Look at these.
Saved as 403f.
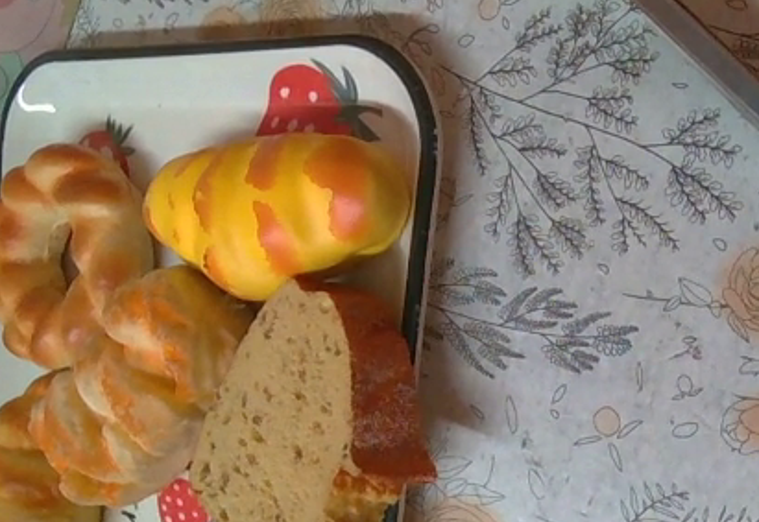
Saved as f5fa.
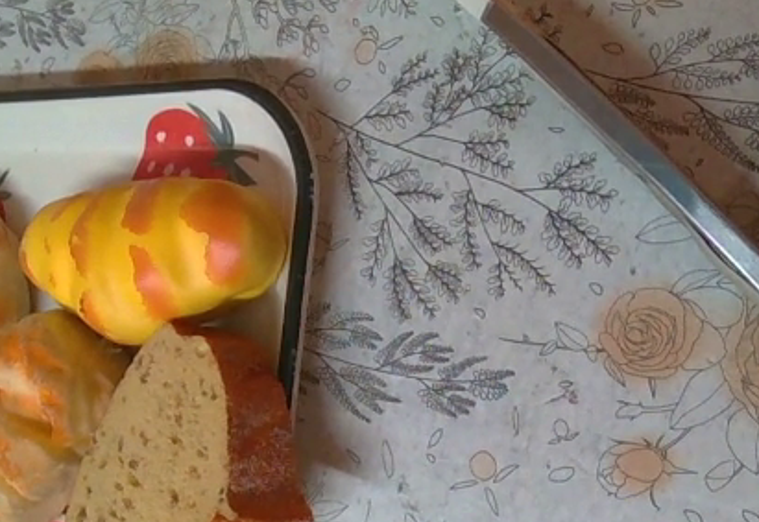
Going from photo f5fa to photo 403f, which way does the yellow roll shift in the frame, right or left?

right

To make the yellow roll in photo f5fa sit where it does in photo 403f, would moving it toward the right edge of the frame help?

yes

